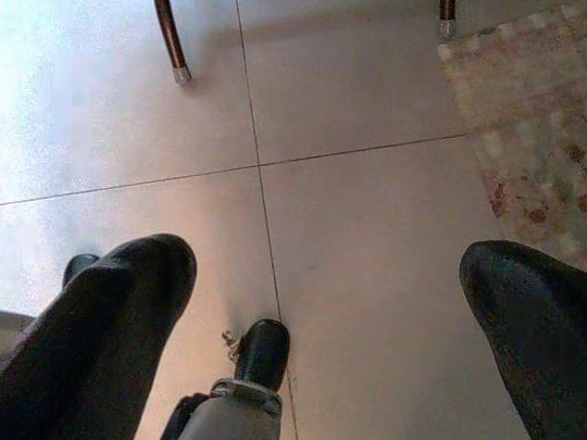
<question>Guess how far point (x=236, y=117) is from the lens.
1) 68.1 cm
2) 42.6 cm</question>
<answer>1</answer>
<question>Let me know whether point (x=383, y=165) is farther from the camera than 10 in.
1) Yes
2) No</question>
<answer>1</answer>
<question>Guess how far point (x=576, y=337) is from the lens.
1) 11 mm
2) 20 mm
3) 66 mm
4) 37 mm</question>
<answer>3</answer>
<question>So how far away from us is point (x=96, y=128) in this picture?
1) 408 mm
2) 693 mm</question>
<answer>2</answer>
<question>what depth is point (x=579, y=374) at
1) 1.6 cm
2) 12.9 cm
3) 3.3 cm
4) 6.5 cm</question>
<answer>4</answer>
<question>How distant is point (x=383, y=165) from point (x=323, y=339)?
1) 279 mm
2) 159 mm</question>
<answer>1</answer>
